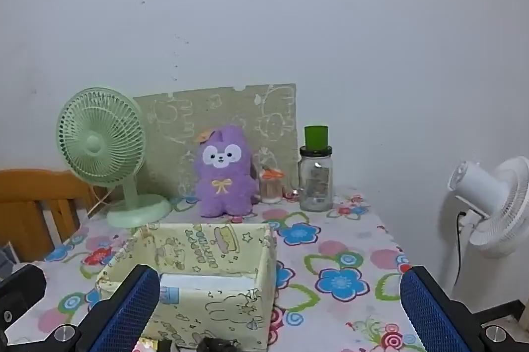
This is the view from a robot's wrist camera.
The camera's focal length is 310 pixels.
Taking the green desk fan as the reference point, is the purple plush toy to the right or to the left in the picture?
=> Right
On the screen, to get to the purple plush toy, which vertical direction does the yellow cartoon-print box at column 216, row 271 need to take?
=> Up
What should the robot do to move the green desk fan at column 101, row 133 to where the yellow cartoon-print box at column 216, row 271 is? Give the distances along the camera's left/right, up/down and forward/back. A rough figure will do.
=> 0.26 meters to the right; 0.23 meters down; 0.09 meters back
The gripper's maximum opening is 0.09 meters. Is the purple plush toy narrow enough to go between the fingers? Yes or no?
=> No
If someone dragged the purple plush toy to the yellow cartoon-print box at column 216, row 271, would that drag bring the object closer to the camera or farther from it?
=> Closer
